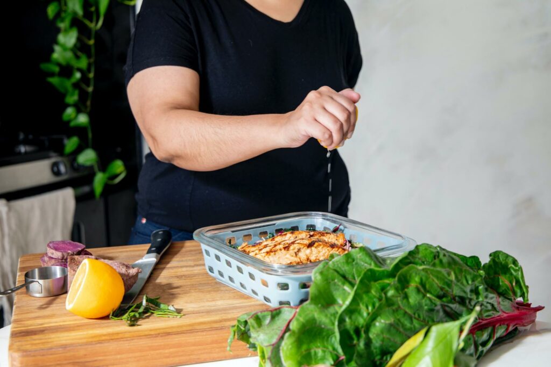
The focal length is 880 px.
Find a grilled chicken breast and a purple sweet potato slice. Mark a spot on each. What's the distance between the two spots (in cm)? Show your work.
Grilled chicken breast: at (297, 247), depth ≈ 108.7 cm
Purple sweet potato slice: at (116, 265), depth ≈ 109.3 cm
Offset in the image plane ≈ 22.5 cm
Depth offset = 109.3 - 108.7 = 0.6 cm
Straight-line distance = sqrt(offset in the image plane^2 + depth offset^2) = sqrt(22.5^2 + 0.6^2) = 22.5 cm
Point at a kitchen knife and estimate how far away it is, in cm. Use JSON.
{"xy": [148, 262], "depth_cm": 119.8}
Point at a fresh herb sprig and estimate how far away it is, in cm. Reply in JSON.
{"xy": [144, 311], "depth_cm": 106.2}
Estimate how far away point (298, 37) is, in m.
1.521
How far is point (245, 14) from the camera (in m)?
1.472
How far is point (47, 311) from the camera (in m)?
1.069
